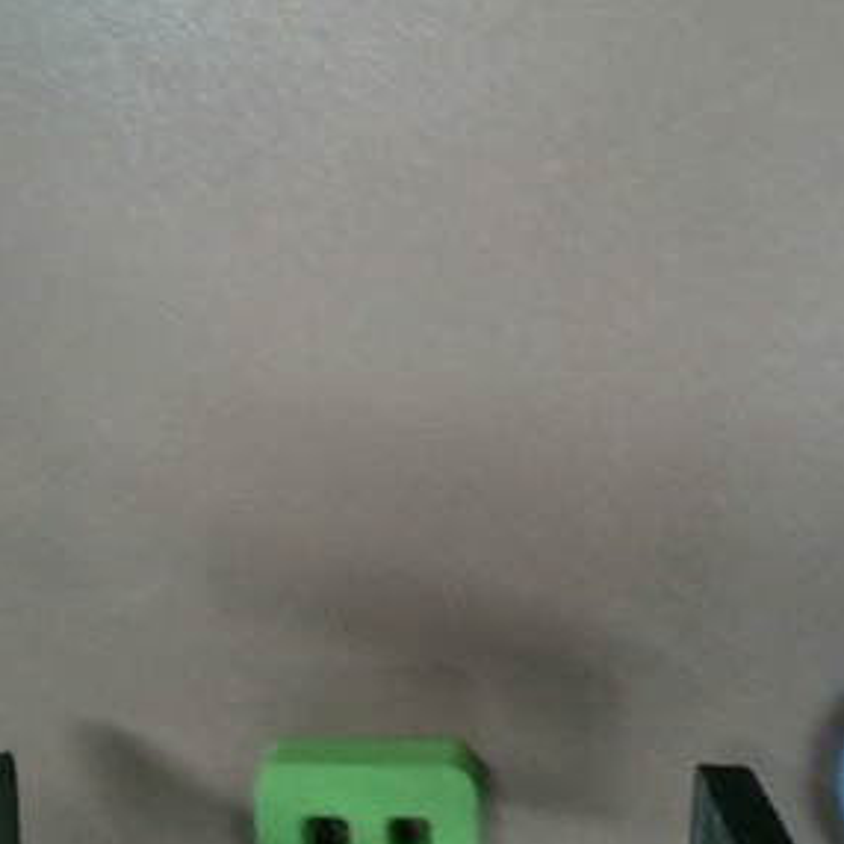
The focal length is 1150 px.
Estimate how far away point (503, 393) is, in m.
0.158
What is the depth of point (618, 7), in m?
0.151
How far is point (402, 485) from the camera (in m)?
0.161
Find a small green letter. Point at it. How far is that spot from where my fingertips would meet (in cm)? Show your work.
Where the fingertips would meet: at (356, 817), depth ≈ 16.4 cm
Small green letter: at (364, 821), depth ≈ 15.9 cm
Ahead = object depth - fingertip depth = 15.9 - 16.4 = -0.5 cm
Right of the fingertips ≈ 0.1 cm
Down from the fingertips ≈ -0.1 cm
Total distance = √(ahead² + right² + down²) = √((-0.5)² + 0.1² + (-0.1)²) = 0.5 cm
